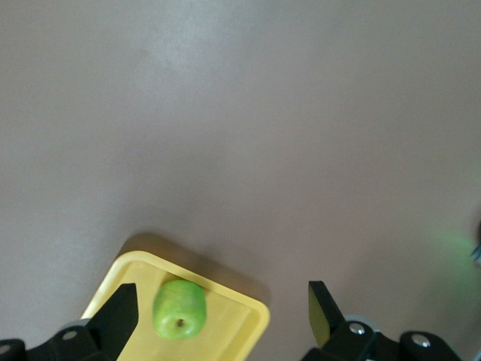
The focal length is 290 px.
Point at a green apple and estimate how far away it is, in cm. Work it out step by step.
Location: (179, 302)
Edge pixels: (179, 280), (179, 338)
Apparent size = 338 − 280 = 58 px
Real size ≈ 7.9 cm
Depth = focal length × real size ÷ apparent size = 290 × 7.9 ÷ 58 = 39.5 cm
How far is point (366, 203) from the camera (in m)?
0.500
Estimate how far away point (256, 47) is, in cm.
39.7
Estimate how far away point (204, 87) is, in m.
0.395
